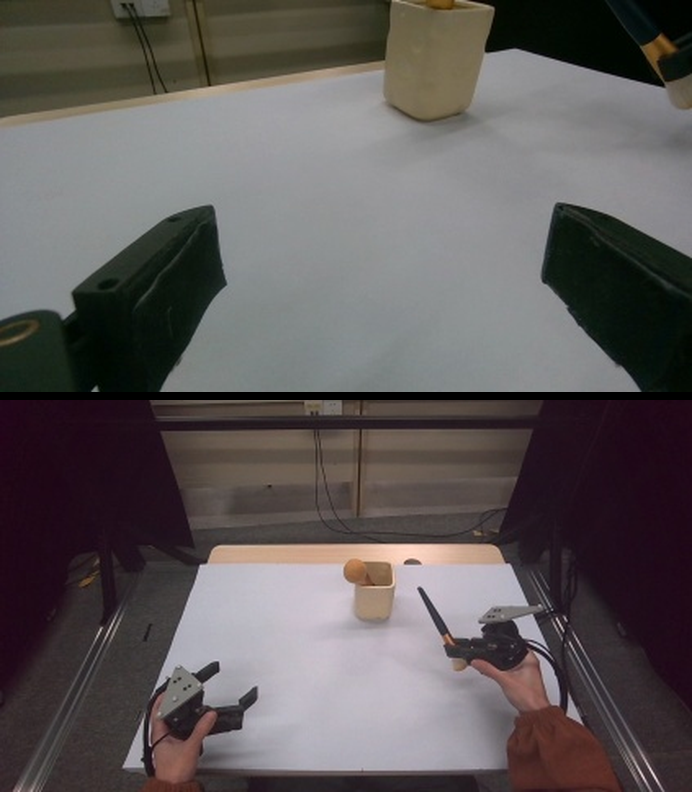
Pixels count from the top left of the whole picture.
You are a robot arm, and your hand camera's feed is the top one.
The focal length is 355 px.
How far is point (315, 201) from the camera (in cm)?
25.8
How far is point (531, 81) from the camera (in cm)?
51.1
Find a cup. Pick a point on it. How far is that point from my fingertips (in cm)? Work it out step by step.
Where the fingertips would meet: at (376, 220), depth ≈ 11.4 cm
Cup: at (436, 56), depth ≈ 33.2 cm
Ahead = object depth − fingertip depth = 33.2 − 11.4 = 21.8 cm
Right of the fingertips ≈ 7.5 cm
Down from the fingertips ≈ -13.9 cm
Straight-line distance = √(ahead² + right² + down²) = √(21.8² + 7.5² + (-13.9)²) = 26.9 cm
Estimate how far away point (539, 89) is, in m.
0.486
